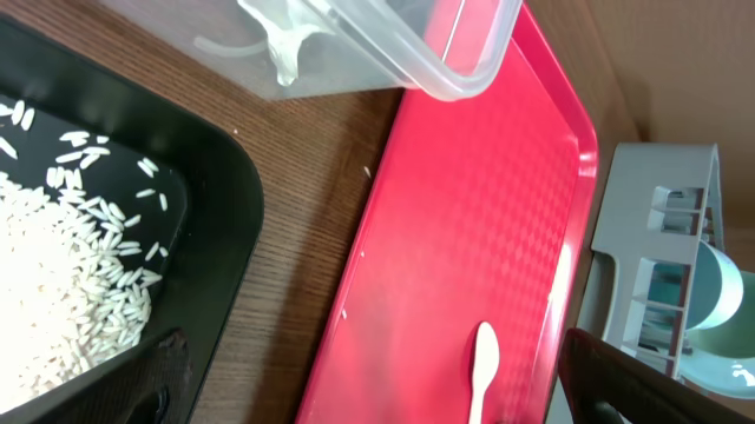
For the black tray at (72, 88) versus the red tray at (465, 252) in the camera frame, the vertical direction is up.
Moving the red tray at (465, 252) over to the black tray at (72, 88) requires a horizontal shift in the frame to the left.
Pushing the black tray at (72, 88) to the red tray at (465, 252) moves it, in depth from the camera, farther
